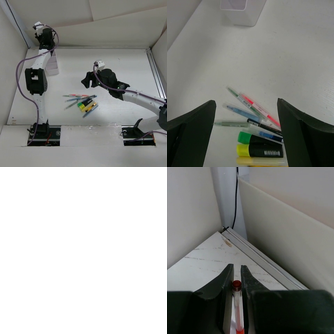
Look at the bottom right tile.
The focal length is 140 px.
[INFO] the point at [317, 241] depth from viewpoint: 0.283 m
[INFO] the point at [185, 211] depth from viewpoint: 0.316 m
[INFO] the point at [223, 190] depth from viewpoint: 0.472 m
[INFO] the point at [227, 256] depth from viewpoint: 0.396 m
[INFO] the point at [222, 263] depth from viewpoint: 0.383 m
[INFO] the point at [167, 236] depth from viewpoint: 0.316 m
